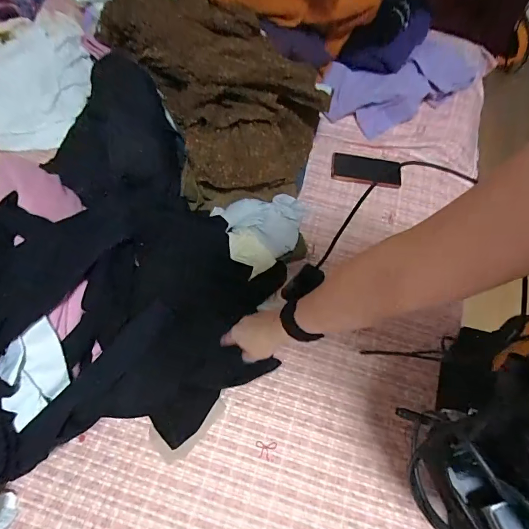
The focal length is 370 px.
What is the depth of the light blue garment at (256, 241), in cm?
72.8
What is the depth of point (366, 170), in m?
0.86
